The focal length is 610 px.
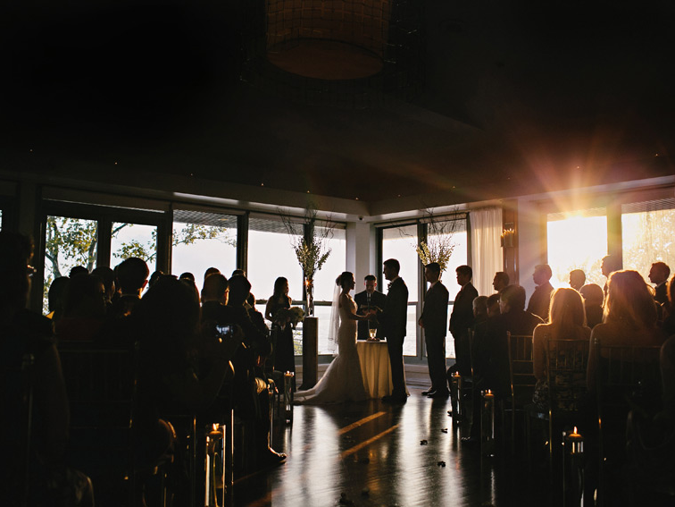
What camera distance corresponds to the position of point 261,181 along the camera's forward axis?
10.1 metres

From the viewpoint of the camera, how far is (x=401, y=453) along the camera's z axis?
4742 millimetres

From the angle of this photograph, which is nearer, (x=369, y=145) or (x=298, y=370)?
(x=369, y=145)

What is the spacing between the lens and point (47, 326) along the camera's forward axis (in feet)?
6.15

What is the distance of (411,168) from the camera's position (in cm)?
1005

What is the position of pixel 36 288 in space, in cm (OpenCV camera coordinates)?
(-394, 46, 801)

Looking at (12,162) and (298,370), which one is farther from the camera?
(298,370)

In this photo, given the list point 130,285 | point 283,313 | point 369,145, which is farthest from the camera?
point 369,145

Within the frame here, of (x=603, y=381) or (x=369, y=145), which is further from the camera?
(x=369, y=145)

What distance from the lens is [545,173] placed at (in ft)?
28.9

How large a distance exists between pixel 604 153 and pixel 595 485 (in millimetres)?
5744

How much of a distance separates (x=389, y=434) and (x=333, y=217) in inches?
260

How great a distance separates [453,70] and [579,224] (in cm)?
438

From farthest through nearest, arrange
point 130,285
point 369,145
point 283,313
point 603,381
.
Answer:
point 369,145
point 283,313
point 130,285
point 603,381

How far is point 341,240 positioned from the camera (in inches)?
485

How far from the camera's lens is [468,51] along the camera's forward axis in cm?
563

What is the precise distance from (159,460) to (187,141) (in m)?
6.62

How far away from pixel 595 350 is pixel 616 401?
33 cm

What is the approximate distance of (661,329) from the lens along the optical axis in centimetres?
319

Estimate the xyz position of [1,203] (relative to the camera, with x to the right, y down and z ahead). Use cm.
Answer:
(-437, -65, 797)

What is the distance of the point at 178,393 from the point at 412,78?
2981 mm

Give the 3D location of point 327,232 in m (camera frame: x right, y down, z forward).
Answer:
(-0.20, -0.41, 12.01)

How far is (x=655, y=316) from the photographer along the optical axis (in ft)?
10.2
